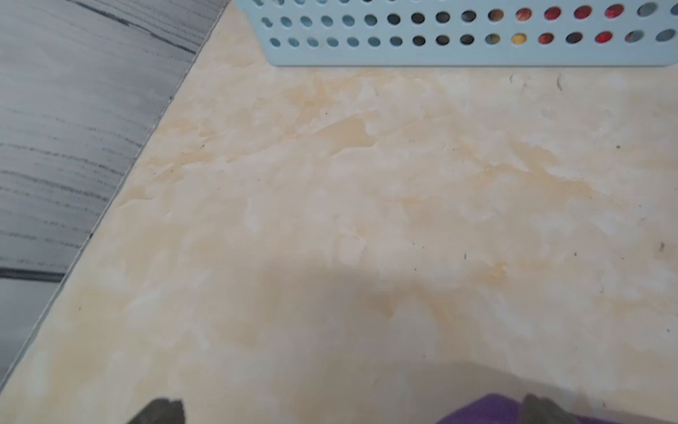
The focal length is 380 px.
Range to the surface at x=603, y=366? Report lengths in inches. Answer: 6.0
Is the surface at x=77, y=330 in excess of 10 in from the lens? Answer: No.
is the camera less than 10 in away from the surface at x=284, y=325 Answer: Yes.
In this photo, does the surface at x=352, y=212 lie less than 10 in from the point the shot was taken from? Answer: Yes.
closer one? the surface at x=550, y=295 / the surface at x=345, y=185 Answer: surface at x=550, y=295
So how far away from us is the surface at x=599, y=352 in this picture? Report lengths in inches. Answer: 6.1
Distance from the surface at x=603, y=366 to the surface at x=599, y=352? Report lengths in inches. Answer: 0.2
